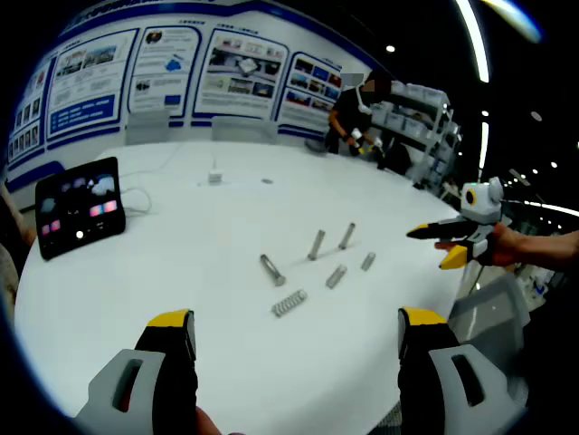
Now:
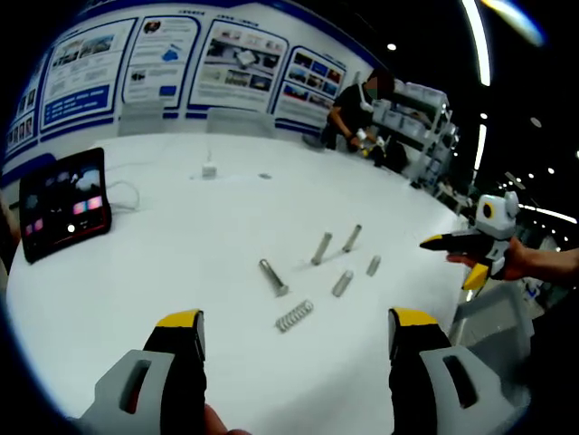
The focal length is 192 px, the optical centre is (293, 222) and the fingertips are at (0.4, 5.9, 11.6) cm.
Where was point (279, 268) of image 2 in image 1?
[277, 262]
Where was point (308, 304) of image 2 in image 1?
[302, 293]
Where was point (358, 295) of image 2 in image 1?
[352, 287]
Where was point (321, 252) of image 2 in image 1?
[316, 248]
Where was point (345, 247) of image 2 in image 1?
[340, 245]
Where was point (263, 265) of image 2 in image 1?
[263, 259]
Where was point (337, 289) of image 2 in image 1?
[331, 281]
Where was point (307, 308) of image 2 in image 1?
[301, 296]
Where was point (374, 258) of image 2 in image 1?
[368, 255]
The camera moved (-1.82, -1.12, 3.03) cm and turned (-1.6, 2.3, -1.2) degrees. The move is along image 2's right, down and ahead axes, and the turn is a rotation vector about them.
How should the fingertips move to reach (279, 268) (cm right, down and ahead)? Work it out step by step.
Same point in image 1: (277, 262)
Lens distortion: small
Corrected for the turn = (277, 262) rotated by (1.6, -2.3, 1.2) degrees = (269, 256)
Shift in y = 256 - 268 = -12 px
Pixels from centre = 256 - 222 = 34 px
Depth = (focal length · move down - pixels from centre · move ahead) / shift = (192 · (-1.12) - 34 · 3.03) / (-12) = (-215.04 - 103.02) / (-12) = -318.06 / (-12) = 26.5 cm
Right of the camera ≈ -1.9 cm
Down from the camera ≈ 6.5 cm
From the fingertips = (right, down, depth) - fingertips = (-1.9, 6.5, 26.5) - (0.4, 5.9, 11.6) = (-2.3, 0.6, 14.9) cm
If I closed now, would that point be between the fingertips? no
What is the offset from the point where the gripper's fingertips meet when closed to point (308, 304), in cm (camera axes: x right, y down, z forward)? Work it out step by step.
Same point in image 1: (302, 293)
Lens distortion: too large to triangulate
Estimated depth ≈ 22.3 cm
Right of the camera ≈ 1.8 cm
Down from the camera ≈ 10.2 cm
From the fingertips = (right, down, depth) - fingertips = (1.8, 10.2, 22.3) - (0.4, 5.9, 11.6) = (1.4, 4.3, 10.7) cm
If I closed now, would that point be between the fingertips? no
